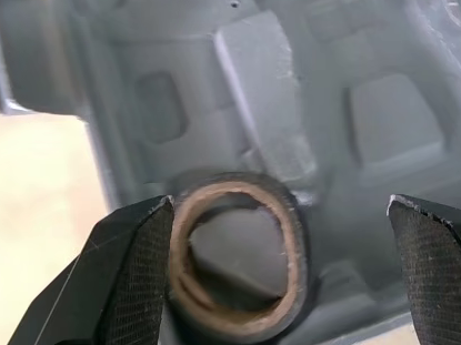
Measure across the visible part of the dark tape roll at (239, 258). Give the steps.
Real size ≈ 4.6 cm
Opposite edges: (239, 173), (239, 343)
Apparent size = 343 - 173 = 170 px
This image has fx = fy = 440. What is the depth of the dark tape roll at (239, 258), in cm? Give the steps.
Depth = focal length × real size / apparent size = 440 × 4.6 / 170 = 11.9 cm
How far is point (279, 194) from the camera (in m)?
0.122
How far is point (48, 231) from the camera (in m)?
0.135
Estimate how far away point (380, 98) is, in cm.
13.5
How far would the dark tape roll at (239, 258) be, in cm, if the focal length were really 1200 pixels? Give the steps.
Depth = focal length × real size / apparent size = 1200 × 4.6 / 170 = 32.5 cm
